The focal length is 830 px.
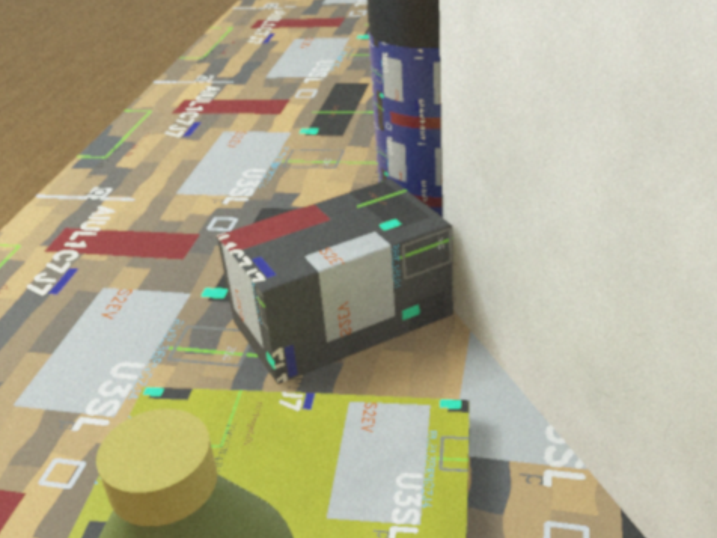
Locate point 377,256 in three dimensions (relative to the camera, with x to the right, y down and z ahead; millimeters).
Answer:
(11, -7, 476)

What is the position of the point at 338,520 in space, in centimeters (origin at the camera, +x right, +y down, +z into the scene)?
(-0.9, 11.6, 38.3)

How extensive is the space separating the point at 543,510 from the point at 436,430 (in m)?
0.064

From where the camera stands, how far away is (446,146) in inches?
18.83

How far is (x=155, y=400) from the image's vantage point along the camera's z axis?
460mm

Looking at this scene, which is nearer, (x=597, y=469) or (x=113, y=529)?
(x=113, y=529)

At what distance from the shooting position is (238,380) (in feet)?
1.614

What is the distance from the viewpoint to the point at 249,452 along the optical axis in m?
0.422

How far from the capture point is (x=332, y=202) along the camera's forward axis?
0.524m

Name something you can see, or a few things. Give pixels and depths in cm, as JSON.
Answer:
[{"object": "box", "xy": [338, 278], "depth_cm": 47.0}]

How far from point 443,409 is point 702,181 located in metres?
0.197

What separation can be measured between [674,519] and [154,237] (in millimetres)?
426

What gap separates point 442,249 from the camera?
0.498 meters

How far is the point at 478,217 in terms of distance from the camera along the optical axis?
46.3 cm

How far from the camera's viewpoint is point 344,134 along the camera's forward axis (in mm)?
767

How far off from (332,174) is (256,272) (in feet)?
0.839
